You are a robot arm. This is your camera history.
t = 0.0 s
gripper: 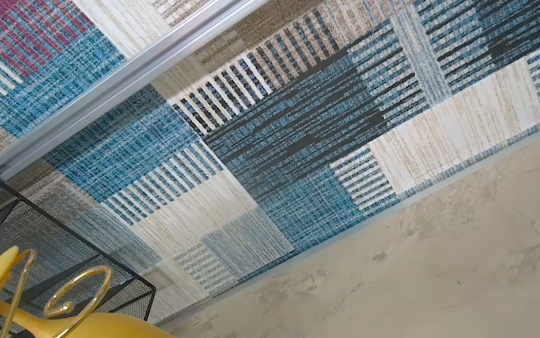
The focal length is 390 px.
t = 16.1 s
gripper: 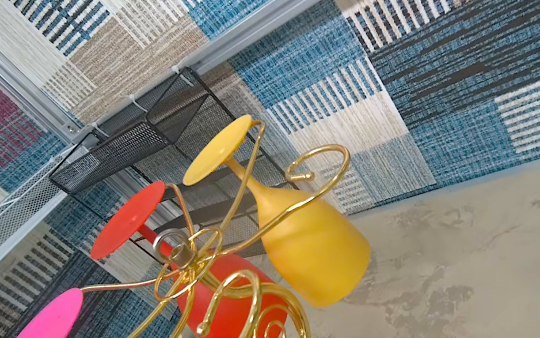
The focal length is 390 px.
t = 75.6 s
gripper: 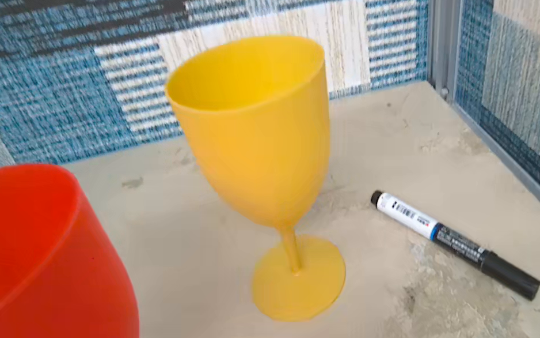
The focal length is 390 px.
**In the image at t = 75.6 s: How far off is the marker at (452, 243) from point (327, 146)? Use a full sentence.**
The real-world distance between point (327, 146) and the marker at (452, 243) is approximately 13.9 cm.

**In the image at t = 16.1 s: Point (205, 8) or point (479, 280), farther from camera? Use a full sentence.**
Of point (205, 8) and point (479, 280), the more distant from the viewpoint is point (205, 8).

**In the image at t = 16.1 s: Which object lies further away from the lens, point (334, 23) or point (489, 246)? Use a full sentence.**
Measured from the camera, the farther of point (334, 23) and point (489, 246) is point (334, 23).

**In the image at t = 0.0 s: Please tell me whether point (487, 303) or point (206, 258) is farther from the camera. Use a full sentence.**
Of point (487, 303) and point (206, 258), the one sitting further away is point (206, 258).

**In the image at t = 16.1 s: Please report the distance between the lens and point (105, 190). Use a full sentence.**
Point (105, 190) sits 95.5 cm from the camera.

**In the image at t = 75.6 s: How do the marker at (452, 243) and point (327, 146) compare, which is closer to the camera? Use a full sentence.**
Measured from the camera, the closer of the marker at (452, 243) and point (327, 146) is point (327, 146).

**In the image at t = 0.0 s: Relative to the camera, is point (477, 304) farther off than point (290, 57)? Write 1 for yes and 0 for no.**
0

